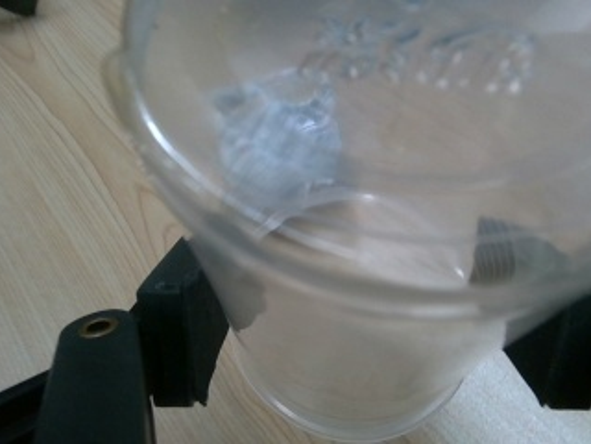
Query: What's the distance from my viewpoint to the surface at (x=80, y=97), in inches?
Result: 9.6 inches
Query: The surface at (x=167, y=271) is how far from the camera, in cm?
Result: 7.5 centimetres
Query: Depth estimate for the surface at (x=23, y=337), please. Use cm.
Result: 17.4 centimetres
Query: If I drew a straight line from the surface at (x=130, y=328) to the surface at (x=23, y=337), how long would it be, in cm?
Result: 14.2 centimetres
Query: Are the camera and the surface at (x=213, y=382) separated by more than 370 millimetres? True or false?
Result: false
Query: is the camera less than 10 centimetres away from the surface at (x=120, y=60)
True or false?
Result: false
